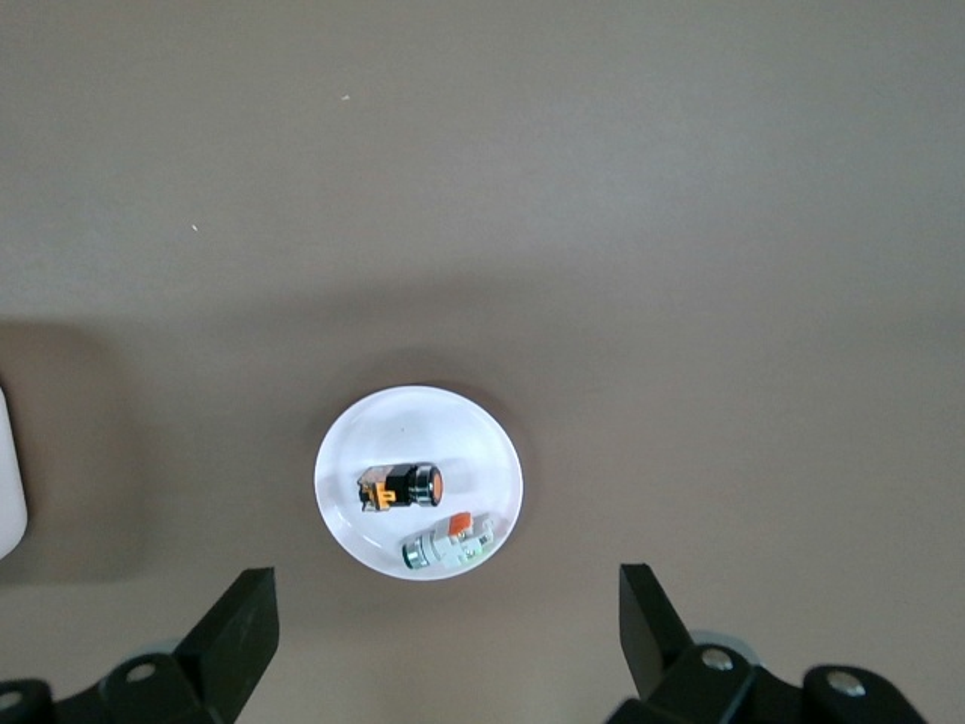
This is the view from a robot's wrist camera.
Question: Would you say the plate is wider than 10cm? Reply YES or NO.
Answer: YES

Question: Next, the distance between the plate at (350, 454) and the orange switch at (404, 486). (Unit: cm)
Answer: 6.4

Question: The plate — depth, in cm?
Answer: 52.4

